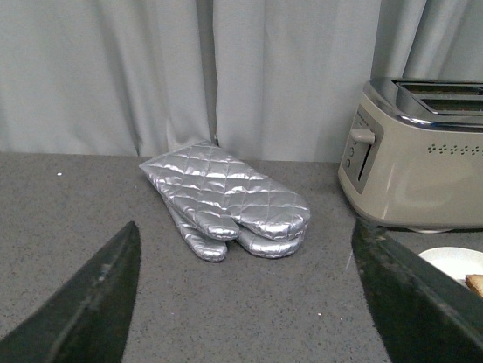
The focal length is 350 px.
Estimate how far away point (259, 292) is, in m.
0.426
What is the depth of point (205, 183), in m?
0.569
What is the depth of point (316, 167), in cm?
67.4
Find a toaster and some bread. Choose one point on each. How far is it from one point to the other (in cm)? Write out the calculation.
Toaster: pixel (413, 169), depth ≈ 45.9 cm
Bread: pixel (477, 282), depth ≈ 43.0 cm
Gap across the image ≈ 15.4 cm
Depth gap = 45.9 − 43.0 = 2.9 cm
Distance = √(gap across the image² + depth gap²) = √(15.4² + 2.9²) = 15.7 cm
